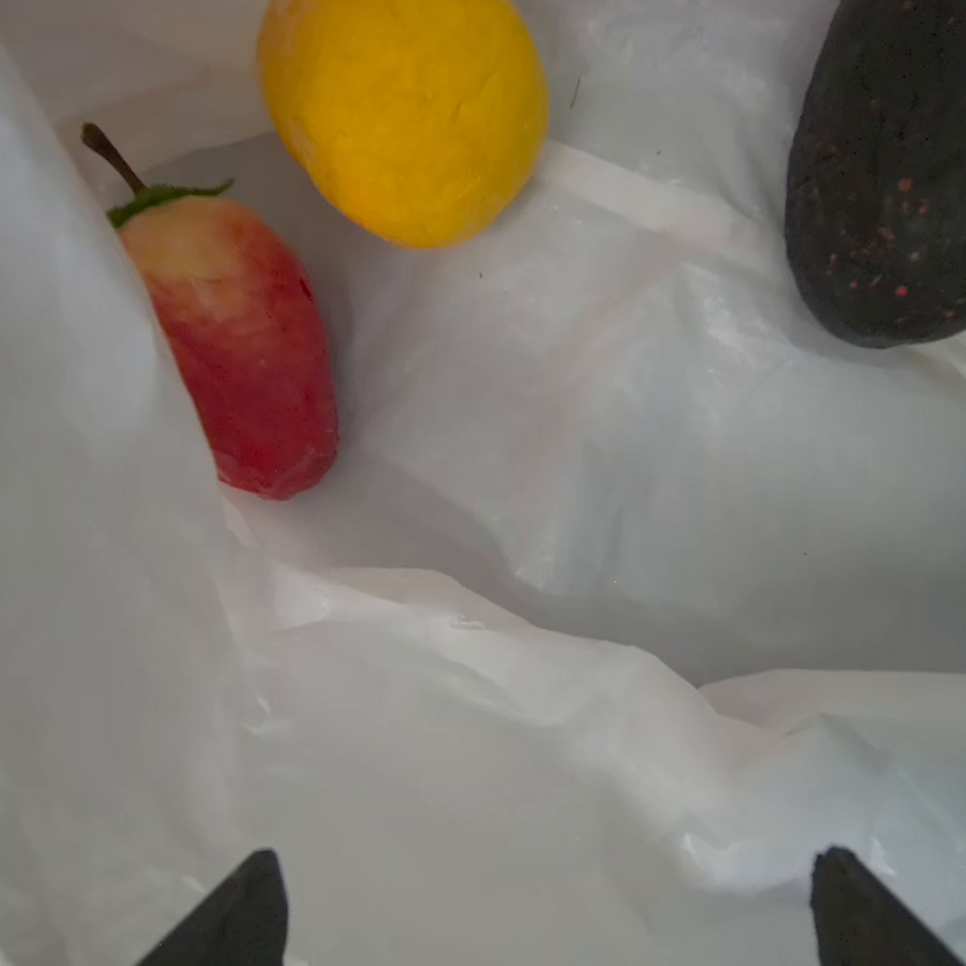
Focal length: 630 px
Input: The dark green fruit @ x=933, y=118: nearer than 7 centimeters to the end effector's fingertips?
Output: nope
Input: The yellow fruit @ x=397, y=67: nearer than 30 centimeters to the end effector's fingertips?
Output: yep
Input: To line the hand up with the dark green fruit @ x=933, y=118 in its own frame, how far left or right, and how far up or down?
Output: right by 8.0 centimeters / up by 9.9 centimeters
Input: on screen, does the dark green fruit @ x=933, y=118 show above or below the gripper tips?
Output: above
